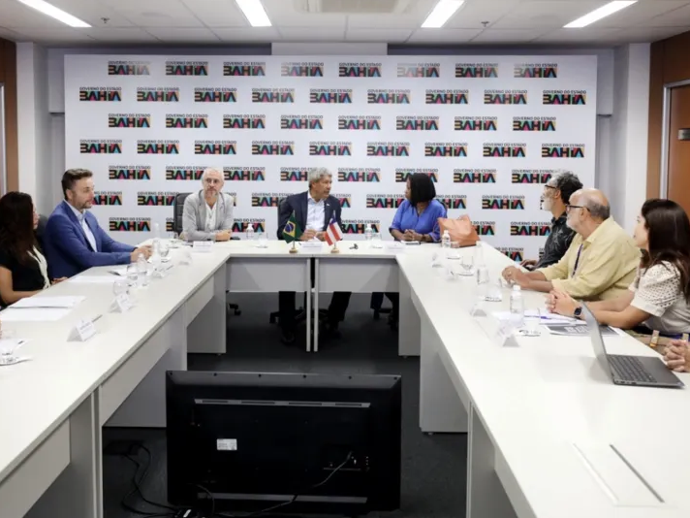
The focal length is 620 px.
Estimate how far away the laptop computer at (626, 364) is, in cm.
202.7
